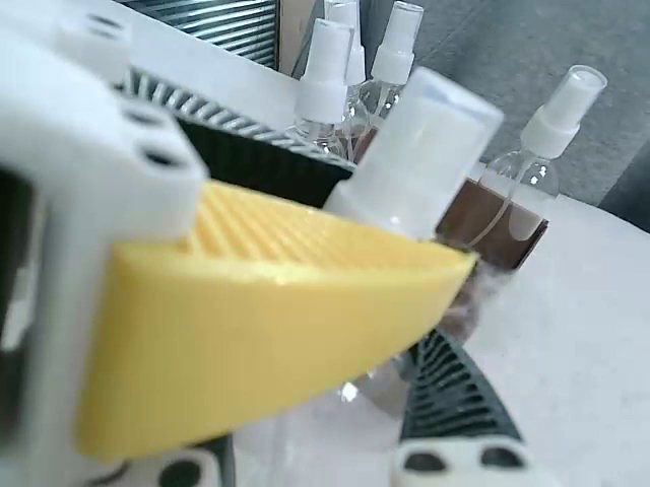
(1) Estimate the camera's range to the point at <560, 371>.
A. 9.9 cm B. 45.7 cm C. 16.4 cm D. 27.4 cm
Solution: D
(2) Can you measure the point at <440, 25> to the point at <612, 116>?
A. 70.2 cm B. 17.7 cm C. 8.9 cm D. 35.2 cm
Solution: B
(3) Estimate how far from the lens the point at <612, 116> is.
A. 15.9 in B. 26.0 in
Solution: A
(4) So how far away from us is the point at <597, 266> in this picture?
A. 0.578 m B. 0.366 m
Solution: B
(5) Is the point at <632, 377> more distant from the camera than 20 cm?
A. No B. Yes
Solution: B
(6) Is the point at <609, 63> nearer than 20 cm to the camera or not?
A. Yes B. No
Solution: B
